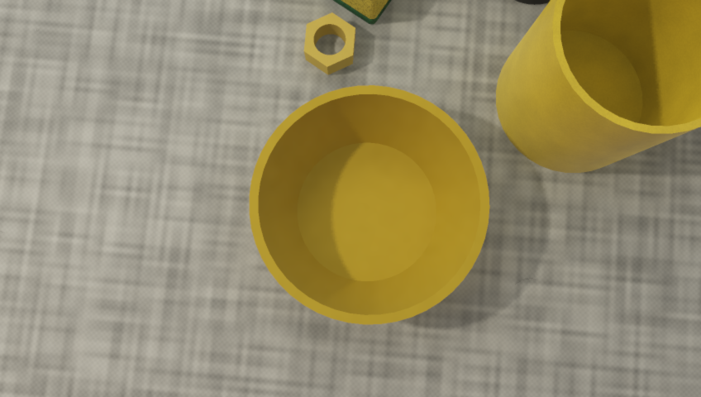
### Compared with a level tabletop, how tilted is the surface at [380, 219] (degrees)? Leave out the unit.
0

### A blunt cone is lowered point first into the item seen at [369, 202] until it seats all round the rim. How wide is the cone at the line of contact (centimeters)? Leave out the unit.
10.1

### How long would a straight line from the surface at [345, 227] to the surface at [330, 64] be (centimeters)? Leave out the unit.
8.5

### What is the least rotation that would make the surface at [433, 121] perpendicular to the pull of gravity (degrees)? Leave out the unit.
74

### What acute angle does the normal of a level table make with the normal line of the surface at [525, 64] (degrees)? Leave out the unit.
90

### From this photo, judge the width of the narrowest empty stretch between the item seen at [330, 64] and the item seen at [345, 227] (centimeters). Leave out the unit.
3.0

